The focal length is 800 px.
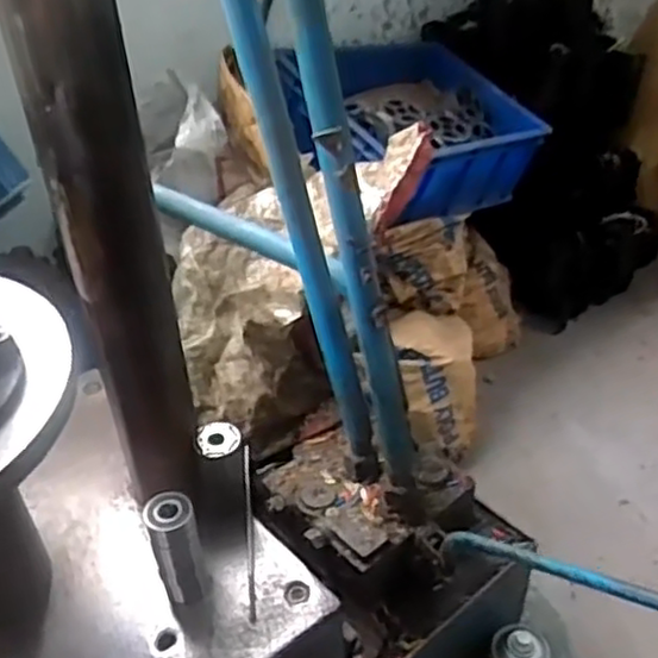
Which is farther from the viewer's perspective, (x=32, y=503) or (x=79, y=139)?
(x=32, y=503)

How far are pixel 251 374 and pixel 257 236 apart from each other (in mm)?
146

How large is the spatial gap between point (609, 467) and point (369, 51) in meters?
0.83

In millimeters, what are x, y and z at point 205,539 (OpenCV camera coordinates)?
(-100, 171, 633)

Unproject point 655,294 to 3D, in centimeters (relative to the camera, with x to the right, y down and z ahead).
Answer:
(64.5, -6.5, 159.8)

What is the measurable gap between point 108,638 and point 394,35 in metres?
1.18

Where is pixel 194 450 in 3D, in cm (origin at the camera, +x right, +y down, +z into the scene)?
(-10.8, 9.8, 63.4)

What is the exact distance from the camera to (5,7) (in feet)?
1.41

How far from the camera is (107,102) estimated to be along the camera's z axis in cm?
46.7

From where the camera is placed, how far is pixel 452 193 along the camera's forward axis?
1291 mm

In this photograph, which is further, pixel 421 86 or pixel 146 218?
pixel 421 86

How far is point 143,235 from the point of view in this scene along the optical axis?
52.7cm

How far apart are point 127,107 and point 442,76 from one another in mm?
1059

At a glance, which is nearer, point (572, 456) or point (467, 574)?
point (467, 574)

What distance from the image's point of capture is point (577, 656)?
1.01m

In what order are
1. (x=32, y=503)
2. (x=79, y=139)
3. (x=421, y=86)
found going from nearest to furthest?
(x=79, y=139)
(x=32, y=503)
(x=421, y=86)

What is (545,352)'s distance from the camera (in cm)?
150.2

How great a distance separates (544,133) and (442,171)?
0.706ft

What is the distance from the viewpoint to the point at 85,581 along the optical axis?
2.008 ft

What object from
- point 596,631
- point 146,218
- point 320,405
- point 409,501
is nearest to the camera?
point 146,218

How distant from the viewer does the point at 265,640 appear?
1.856ft

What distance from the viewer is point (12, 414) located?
46.7 centimetres

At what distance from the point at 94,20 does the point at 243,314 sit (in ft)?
1.46
